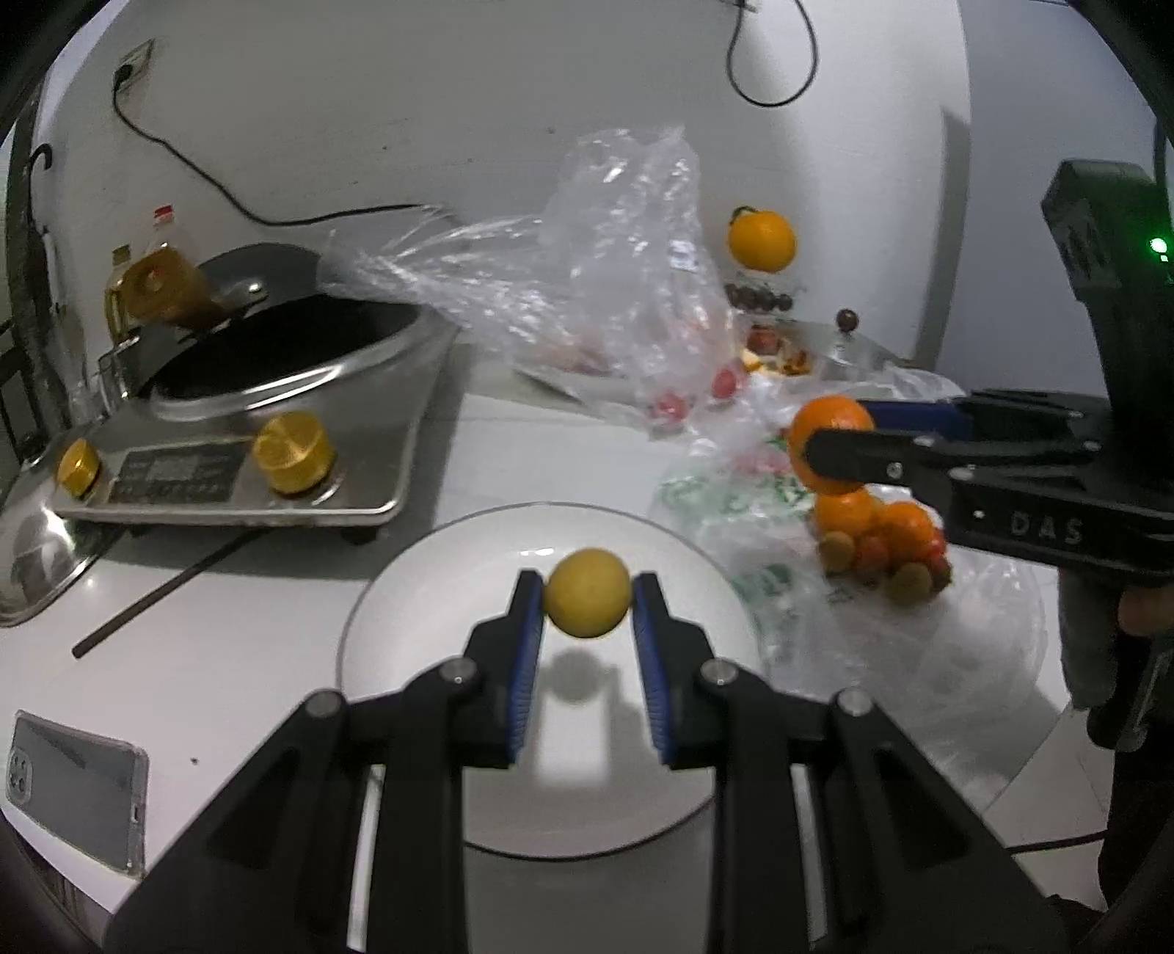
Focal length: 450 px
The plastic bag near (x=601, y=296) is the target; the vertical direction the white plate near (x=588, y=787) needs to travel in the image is up.
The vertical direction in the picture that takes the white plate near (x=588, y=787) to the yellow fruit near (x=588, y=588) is up.
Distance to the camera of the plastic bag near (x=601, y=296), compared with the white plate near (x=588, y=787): farther.
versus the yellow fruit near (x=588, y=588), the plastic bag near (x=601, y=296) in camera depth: farther
